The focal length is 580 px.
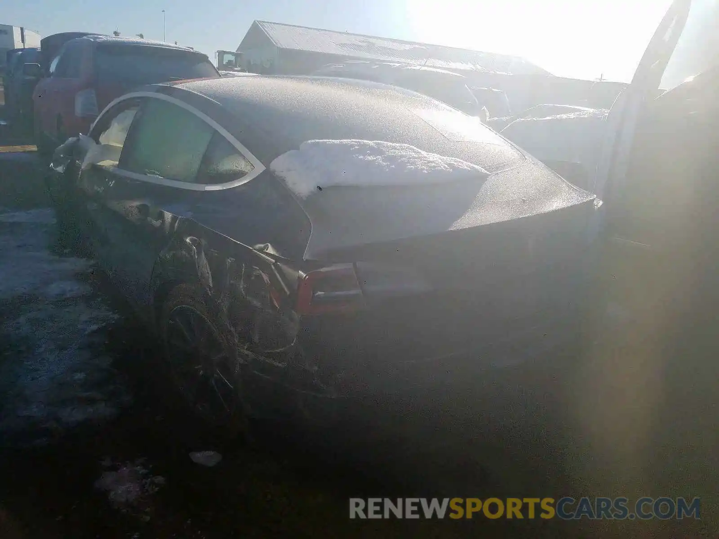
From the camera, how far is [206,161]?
8.97ft

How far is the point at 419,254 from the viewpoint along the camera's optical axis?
79.5 inches

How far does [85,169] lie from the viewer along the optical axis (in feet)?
12.3

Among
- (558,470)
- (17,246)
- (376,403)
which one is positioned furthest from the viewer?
(17,246)

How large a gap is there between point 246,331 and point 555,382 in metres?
1.61

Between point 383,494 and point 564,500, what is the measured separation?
2.40 ft

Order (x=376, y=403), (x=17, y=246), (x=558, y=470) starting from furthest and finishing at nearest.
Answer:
(x=17, y=246) → (x=558, y=470) → (x=376, y=403)

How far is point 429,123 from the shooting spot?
295 centimetres

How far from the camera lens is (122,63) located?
7.08 metres

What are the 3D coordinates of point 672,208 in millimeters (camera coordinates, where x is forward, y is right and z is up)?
(4375, 2376, 465)

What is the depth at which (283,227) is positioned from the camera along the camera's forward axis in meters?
2.16

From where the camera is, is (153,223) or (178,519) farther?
(153,223)

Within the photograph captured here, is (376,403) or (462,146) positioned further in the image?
(462,146)

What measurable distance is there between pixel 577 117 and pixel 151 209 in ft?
13.8

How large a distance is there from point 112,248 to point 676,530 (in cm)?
308

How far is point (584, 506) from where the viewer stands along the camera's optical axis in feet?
7.57

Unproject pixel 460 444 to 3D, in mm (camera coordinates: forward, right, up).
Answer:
(2611, 458, -794)

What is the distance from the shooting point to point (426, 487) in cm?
236

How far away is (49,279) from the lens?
174 inches

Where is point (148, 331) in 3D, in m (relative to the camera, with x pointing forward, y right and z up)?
(3.35, -1.23, -0.36)

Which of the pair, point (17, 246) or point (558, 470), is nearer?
point (558, 470)

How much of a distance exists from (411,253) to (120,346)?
7.20 feet

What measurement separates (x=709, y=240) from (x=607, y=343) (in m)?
1.44
